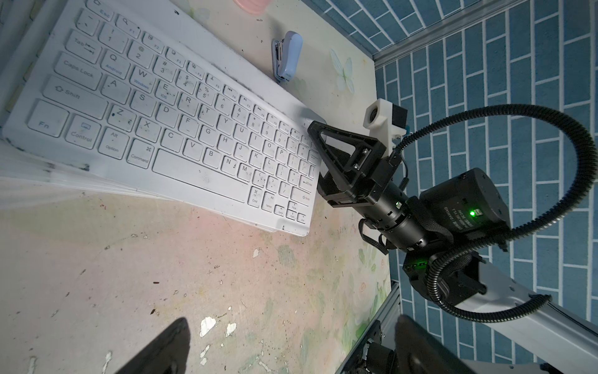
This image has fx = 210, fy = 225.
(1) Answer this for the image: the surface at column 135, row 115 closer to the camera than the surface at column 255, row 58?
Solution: Yes
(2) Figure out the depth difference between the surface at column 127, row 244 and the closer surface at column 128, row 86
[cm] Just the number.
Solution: 3.1
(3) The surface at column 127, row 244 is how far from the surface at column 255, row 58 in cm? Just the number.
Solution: 27.5
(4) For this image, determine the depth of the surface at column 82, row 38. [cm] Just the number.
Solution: 14.5
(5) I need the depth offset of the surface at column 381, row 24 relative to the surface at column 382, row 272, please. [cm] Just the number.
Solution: -11.3
